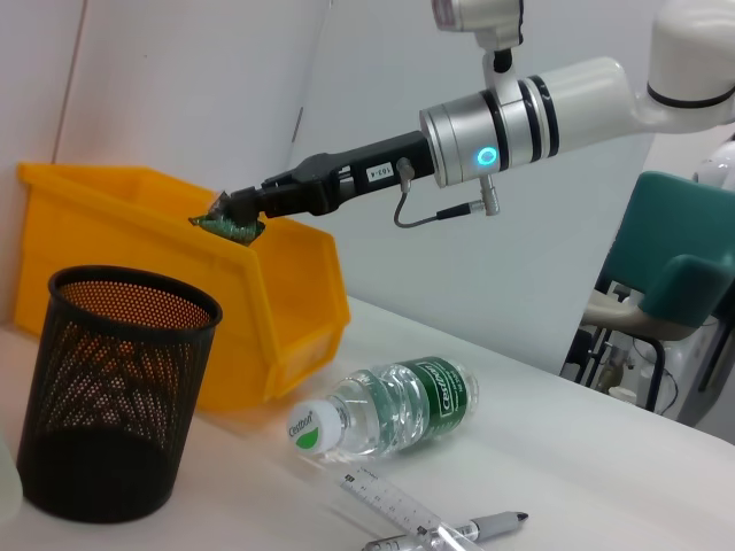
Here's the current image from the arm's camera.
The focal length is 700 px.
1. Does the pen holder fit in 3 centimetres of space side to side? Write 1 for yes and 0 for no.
0
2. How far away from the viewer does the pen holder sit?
32.8 centimetres or so.
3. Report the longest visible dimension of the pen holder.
13.0 centimetres, roughly.
